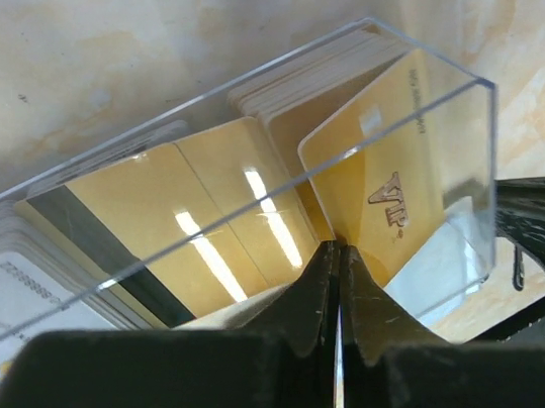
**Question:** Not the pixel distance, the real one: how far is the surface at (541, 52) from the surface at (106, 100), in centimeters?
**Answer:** 18.7

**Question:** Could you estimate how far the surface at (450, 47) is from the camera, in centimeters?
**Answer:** 17.1

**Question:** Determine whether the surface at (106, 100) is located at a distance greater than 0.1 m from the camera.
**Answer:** yes

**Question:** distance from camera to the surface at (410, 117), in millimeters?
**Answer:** 138

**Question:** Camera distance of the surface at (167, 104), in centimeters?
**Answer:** 15.2

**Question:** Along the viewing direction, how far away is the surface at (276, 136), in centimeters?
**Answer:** 13.5

